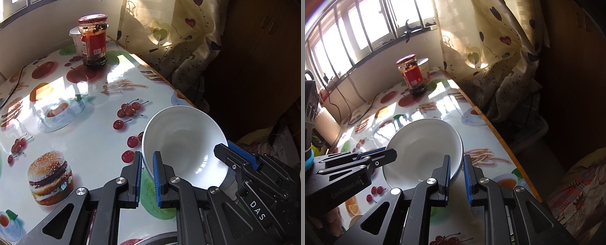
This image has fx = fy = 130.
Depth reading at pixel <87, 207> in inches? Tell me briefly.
2.3 in from the camera.
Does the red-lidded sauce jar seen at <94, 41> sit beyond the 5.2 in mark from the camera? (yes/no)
yes
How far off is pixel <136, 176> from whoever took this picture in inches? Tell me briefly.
The camera is 3.3 in from pixel <136, 176>.
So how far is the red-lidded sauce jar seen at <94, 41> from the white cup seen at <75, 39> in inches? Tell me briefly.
It comes to 4.0 in.
